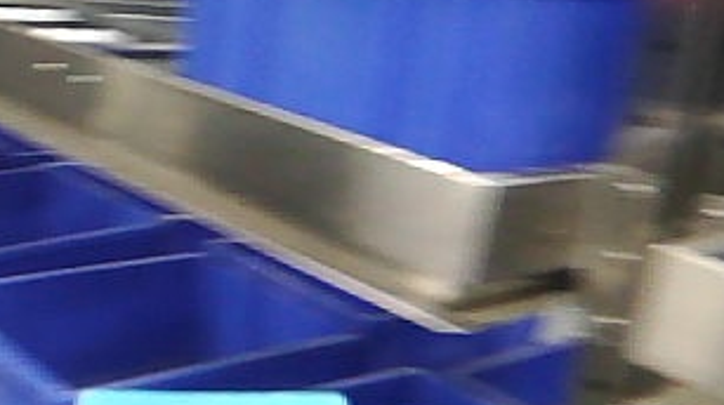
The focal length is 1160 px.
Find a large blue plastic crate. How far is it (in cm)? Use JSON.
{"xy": [472, 50], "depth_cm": 76.7}
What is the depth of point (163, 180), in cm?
94.9
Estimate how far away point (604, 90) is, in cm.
78.6
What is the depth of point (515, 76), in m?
0.76
